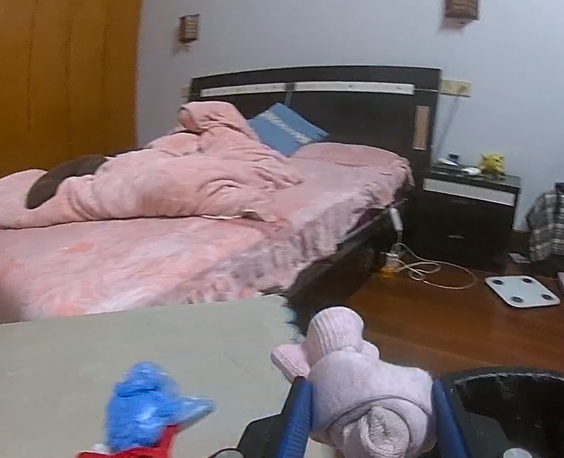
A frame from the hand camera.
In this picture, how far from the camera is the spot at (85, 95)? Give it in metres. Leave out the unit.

3.01

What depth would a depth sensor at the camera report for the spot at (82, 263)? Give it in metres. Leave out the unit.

0.86

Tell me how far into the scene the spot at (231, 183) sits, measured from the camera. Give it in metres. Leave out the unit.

1.20

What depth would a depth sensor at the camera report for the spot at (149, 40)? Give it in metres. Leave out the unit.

3.23

